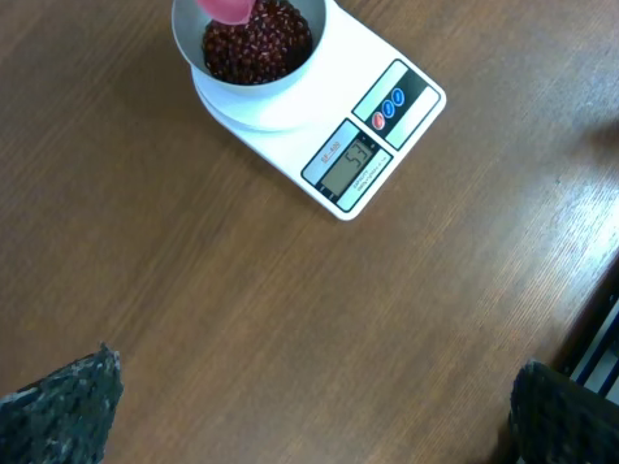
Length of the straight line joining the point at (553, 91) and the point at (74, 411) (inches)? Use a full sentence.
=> Between the point at (553, 91) and the point at (74, 411), the distance is 18 inches.
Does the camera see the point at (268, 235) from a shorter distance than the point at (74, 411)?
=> No.
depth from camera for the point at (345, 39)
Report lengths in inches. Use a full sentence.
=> The distance from the camera to the point at (345, 39) comes out to 15 inches.
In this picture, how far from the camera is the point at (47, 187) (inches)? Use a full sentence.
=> The depth at the point at (47, 187) is 16 inches.
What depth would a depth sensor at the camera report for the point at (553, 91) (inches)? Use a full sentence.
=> The point at (553, 91) lies at roughly 16 inches from the camera.
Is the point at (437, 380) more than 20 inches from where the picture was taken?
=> No.
